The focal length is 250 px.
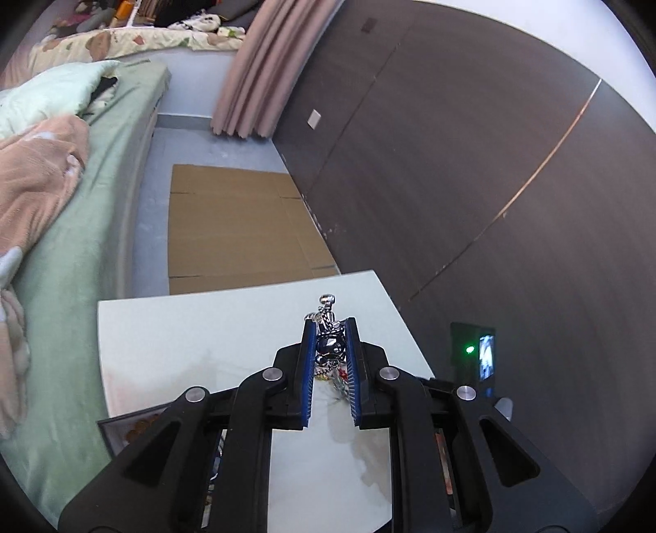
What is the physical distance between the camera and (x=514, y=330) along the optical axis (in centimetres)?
52.5

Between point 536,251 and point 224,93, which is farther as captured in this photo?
point 224,93

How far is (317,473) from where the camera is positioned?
206 mm

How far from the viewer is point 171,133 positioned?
1184 millimetres

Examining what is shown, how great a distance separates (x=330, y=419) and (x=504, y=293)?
56.4 centimetres

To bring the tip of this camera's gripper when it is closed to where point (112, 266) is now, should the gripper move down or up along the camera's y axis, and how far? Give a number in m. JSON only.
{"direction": "up", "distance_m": 0.029}

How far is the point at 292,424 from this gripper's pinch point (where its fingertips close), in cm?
6.9

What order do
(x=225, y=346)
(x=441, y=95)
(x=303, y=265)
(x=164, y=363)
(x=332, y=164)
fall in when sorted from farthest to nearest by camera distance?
1. (x=332, y=164)
2. (x=303, y=265)
3. (x=441, y=95)
4. (x=225, y=346)
5. (x=164, y=363)

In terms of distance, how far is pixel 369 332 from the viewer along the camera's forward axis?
369 millimetres

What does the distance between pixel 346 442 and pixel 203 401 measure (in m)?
0.26

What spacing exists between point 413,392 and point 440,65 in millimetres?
974

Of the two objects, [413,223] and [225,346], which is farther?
[413,223]

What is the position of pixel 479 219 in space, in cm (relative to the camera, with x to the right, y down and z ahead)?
(42.1, -12.0, 60.4)

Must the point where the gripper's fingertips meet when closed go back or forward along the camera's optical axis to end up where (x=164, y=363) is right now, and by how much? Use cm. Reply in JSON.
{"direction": "forward", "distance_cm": 8.0}

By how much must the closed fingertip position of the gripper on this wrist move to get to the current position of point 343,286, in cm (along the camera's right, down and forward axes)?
(2.5, 0.3, 27.5)

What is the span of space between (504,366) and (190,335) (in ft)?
2.44

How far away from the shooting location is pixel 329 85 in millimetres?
1081

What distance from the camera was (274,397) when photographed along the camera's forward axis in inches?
2.76

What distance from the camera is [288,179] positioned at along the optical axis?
4.537ft

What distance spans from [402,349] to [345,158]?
887 millimetres

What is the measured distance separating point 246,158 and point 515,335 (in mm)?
1515

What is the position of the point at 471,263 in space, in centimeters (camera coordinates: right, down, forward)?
(40.4, 0.1, 63.3)

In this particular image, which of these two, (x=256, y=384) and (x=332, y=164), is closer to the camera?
(x=256, y=384)

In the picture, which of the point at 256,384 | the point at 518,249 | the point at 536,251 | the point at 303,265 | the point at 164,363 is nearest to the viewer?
the point at 256,384

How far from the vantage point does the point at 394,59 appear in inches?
29.45

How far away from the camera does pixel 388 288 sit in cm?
88.6

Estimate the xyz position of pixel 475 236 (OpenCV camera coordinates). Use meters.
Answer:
(0.412, -0.074, 0.619)
